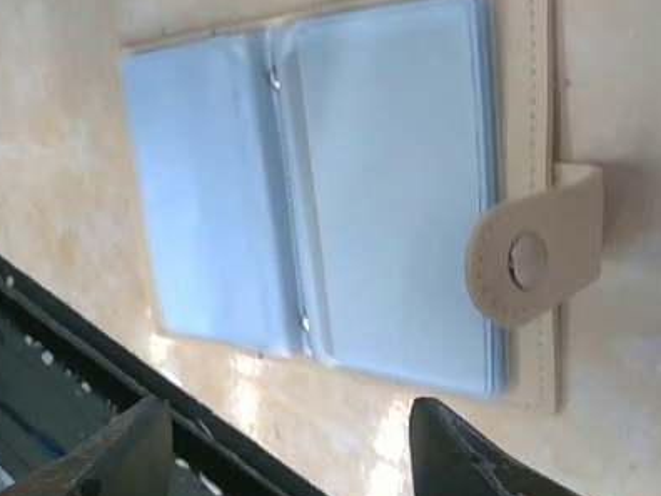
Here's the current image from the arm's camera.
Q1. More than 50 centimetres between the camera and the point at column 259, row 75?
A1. nope

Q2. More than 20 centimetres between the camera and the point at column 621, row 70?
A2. nope

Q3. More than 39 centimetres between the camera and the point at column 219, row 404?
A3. nope

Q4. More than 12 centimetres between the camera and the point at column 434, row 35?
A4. yep

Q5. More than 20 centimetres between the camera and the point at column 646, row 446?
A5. nope

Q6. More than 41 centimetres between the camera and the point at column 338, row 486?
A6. nope

